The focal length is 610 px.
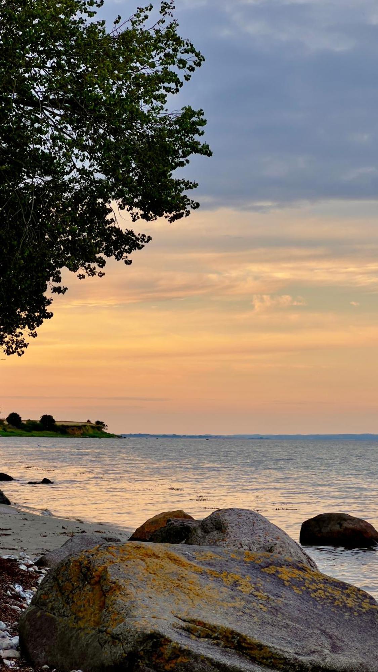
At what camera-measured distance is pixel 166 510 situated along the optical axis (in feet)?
111

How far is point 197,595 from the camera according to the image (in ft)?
21.8

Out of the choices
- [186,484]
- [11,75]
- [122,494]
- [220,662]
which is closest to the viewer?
[220,662]

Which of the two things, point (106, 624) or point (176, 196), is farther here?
point (176, 196)

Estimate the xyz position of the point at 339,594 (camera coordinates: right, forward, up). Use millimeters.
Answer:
(1837, 7395, -3145)

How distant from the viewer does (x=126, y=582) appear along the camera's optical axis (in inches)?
257

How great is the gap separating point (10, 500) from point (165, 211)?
25012 mm

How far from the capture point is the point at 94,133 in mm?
14242

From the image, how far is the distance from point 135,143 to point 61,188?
2.09 meters

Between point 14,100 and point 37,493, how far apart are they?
33.3 m

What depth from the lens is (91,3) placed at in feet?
48.9

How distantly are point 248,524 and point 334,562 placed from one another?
461 inches

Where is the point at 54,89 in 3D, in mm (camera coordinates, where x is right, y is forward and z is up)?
(-2923, 13203, 5352)

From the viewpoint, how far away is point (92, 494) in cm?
4188

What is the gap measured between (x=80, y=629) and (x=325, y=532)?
748 inches

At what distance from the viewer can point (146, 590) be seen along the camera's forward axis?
6.46 meters

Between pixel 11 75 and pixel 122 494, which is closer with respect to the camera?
pixel 11 75

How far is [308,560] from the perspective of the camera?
10.0 meters

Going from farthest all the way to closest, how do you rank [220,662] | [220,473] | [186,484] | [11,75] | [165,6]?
[220,473]
[186,484]
[165,6]
[11,75]
[220,662]

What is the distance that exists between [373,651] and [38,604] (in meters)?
3.87

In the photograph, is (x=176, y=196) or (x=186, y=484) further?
(x=186, y=484)

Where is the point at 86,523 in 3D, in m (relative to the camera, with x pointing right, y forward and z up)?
(-4.59, 27.19, -8.40)

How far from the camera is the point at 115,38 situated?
1491 centimetres
